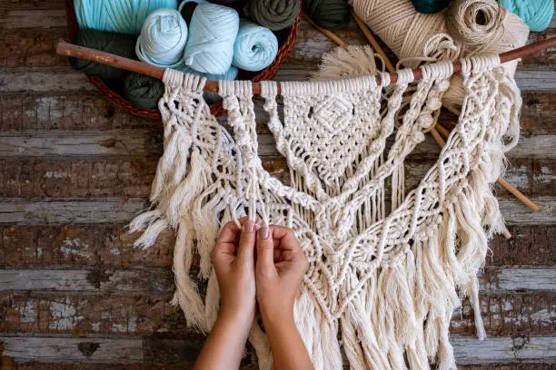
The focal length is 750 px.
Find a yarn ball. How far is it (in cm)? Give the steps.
Location: (106, 46)
Opposite edges: (69, 58), (134, 52)
Size in pixels = √((134 − 69)² + (58 − 52)²) = 65 px
True size ≈ 10.1 cm
Depth = focal length × true size ÷ size in pixels = 750 × 10.1 ÷ 65 = 116.5 cm
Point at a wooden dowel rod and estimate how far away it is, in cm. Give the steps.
Location: (499, 180)
Opposite edges: (432, 129), (538, 209)
Size in pixels = √((538 − 432)² + (209 − 129)²) = 133 px
True size ≈ 21.8 cm
Depth = focal length × true size ÷ size in pixels = 750 × 21.8 ÷ 133 = 122.9 cm
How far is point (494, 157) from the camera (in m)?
1.20
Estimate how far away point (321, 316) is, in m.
1.20
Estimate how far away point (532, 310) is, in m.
1.24
